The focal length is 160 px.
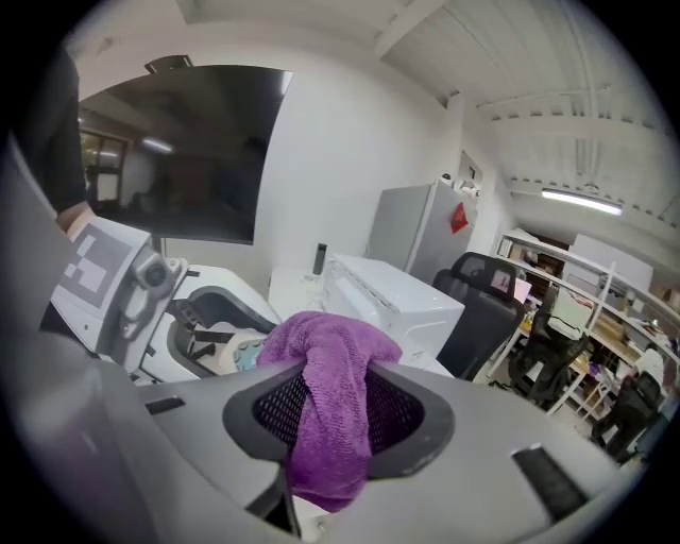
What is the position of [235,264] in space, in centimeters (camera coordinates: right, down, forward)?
(-74.3, -6.9, 100.5)

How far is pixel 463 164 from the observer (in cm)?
111.3

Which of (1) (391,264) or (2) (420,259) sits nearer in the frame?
(2) (420,259)

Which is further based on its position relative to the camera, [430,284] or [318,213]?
[318,213]

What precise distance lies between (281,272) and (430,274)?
0.970 m

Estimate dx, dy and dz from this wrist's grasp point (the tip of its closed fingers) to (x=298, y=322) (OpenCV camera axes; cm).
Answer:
(-2.4, -1.8, 0.5)

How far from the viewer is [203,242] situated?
0.874m

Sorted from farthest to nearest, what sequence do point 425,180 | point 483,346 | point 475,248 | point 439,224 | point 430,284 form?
point 475,248, point 425,180, point 430,284, point 439,224, point 483,346

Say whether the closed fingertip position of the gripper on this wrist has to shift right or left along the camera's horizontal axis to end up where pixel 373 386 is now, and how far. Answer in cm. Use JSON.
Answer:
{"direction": "right", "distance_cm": 2.6}

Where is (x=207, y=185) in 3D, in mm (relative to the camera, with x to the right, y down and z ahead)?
(-463, -307, 418)

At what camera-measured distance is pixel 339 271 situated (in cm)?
57.3

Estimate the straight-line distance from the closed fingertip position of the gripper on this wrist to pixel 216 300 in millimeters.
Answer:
116

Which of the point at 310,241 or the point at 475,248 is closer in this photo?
the point at 310,241

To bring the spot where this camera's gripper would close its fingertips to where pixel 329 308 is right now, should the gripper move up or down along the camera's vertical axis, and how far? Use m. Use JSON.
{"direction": "down", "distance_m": 0.083}

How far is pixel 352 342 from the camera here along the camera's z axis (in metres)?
0.097

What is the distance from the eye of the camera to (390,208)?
1077 millimetres

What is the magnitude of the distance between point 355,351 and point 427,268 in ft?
3.137

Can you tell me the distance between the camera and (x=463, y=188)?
1.208 metres

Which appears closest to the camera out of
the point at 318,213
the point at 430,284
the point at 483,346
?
the point at 483,346

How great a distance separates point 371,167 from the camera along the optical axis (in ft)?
3.569

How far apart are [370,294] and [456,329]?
0.718 meters

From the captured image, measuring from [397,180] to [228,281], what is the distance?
1.443 meters

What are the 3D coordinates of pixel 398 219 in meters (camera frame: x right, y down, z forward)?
(0.377, -0.356, 0.986)

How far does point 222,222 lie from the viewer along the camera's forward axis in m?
0.493

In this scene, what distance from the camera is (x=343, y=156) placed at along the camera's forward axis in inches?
39.31

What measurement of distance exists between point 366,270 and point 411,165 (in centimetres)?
125.5

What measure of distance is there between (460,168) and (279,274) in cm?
179.0
